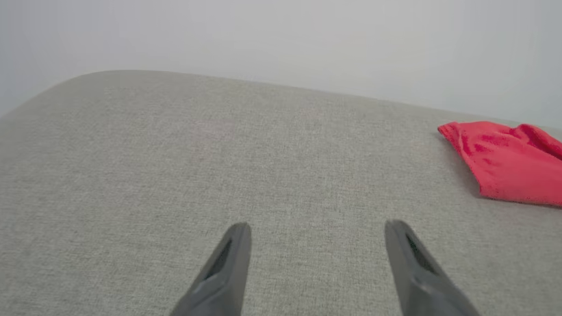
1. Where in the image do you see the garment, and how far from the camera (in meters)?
<534, 163>, 0.268 m
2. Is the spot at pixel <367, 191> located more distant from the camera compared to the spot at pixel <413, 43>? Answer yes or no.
No
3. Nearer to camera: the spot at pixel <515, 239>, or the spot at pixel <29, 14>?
The spot at pixel <515, 239>.
